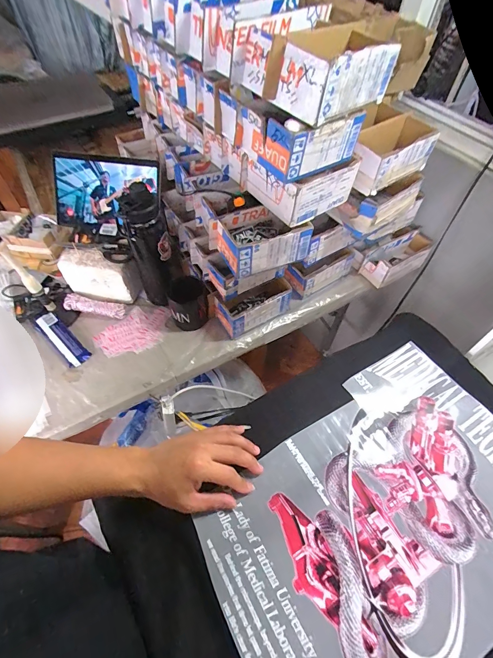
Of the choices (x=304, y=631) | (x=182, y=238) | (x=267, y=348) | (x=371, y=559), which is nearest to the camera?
(x=304, y=631)

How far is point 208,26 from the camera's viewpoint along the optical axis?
1.576 feet

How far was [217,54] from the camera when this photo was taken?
20.46 inches

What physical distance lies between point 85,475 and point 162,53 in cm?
72.9

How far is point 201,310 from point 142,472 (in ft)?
1.347

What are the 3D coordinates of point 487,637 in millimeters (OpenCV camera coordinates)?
(259, 331, 351)

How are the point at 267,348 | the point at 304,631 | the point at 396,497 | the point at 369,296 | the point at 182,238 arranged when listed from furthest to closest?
the point at 267,348 → the point at 369,296 → the point at 182,238 → the point at 396,497 → the point at 304,631

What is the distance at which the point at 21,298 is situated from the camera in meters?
0.775

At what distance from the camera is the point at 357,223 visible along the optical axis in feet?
2.152

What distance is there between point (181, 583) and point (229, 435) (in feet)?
0.588

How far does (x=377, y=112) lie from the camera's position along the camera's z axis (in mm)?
672

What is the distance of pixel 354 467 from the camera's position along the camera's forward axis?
0.447m

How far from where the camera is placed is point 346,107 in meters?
0.465

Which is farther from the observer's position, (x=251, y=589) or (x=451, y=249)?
(x=451, y=249)

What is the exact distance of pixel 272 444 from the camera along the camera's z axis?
462mm

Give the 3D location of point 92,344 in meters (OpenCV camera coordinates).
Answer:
(-0.333, 0.034, 0.709)

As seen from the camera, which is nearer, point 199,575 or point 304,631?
point 304,631

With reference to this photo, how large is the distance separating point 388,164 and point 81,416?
2.393ft

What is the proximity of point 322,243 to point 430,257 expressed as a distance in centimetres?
30.5

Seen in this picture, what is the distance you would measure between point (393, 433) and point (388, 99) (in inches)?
25.88

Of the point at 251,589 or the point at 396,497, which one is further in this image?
the point at 396,497

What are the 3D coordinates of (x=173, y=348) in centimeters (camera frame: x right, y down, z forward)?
(-15.9, 4.3, 70.7)

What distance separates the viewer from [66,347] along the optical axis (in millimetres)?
699
